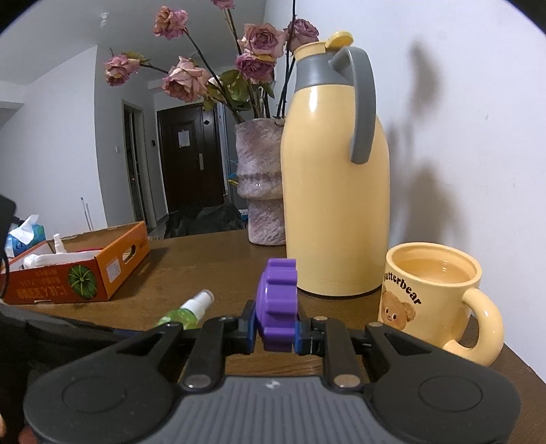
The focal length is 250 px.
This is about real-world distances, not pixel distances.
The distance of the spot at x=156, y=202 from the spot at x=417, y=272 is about 178.7 inches.
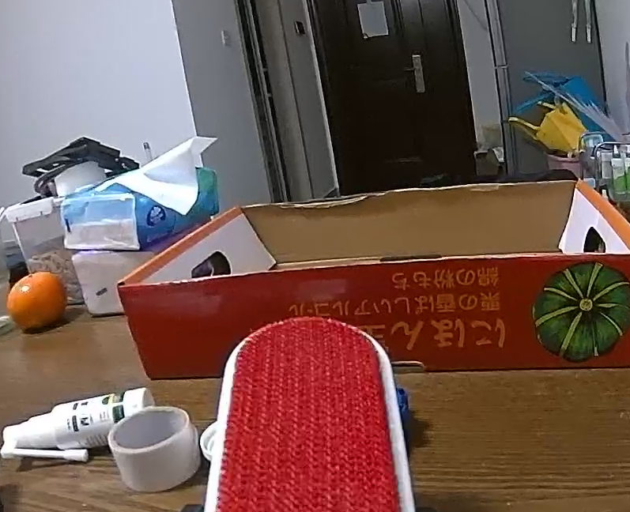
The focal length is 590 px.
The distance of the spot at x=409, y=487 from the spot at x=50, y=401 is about 13.4 inches.
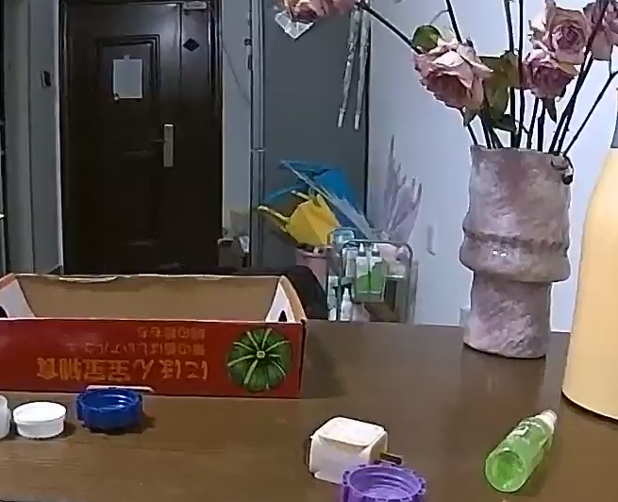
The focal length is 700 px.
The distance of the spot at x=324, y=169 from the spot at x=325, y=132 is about 16.3 inches.
